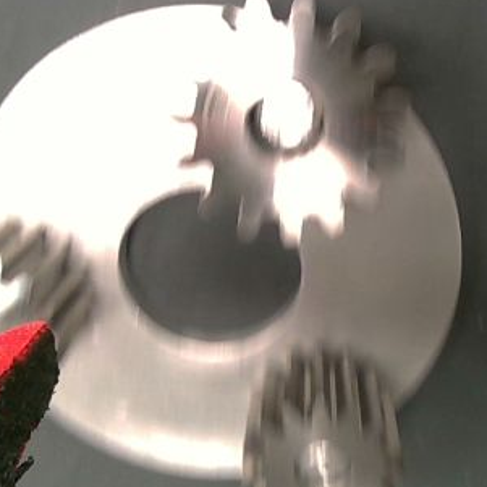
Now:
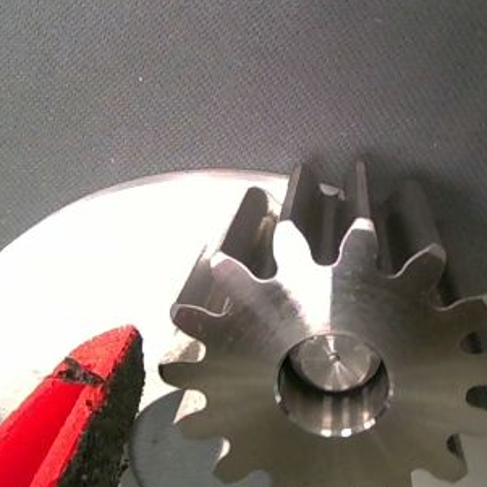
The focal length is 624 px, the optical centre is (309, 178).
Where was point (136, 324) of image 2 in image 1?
[136, 133]
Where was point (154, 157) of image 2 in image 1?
[151, 1]
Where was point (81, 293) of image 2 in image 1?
[93, 108]
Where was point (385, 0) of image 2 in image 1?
out of view
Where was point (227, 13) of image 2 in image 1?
out of view
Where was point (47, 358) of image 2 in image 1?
[64, 164]
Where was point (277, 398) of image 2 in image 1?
[247, 135]
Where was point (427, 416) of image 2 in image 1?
[353, 146]
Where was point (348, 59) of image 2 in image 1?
out of view
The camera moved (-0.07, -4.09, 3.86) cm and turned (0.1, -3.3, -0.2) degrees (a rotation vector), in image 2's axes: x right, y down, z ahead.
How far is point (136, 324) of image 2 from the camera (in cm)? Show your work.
Match in image 1: (136, 133)
Lens distortion: small
Corrected for the turn = (136, 133) rotated by (-0.1, 3.3, 0.2) degrees = (174, 134)
Parallax in y = 134 − 324 = -190 px
Pixels from centre = 134 − 178 = -44 px
Depth = (focal length × move down − pixels from centre × move ahead) / parallax = (624 × (-4.09) − (-44) × 3.86) / (-190) = (-2552.16 − (-169.84)) / (-190) = -2382.32 / (-190) = 12.5 cm
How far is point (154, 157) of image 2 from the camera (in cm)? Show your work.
Match in image 1: (151, 1)
Lens distortion: small
Corrected for the turn = (151, 1) rotated by (-0.1, 3.3, 0.2) degrees = (189, 4)
Parallax in y = 4 − 157 = -153 px
Pixels from centre = 4 − 178 = -174 px
Depth = (focal length × move down − pixels from centre × move ahead) / parallax = (624 × (-4.09) − (-174) × 3.86) / (-153) = (-2552.16 − (-671.64)) / (-153) = -1880.52 / (-153) = 12.3 cm
